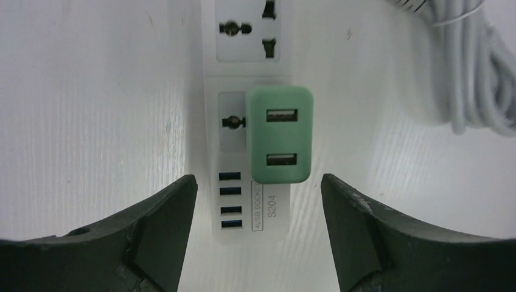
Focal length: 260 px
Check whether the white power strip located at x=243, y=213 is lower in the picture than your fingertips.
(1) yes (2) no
(1)
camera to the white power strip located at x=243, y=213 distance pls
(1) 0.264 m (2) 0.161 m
(2)
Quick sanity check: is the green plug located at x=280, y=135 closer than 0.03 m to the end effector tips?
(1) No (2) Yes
(1)
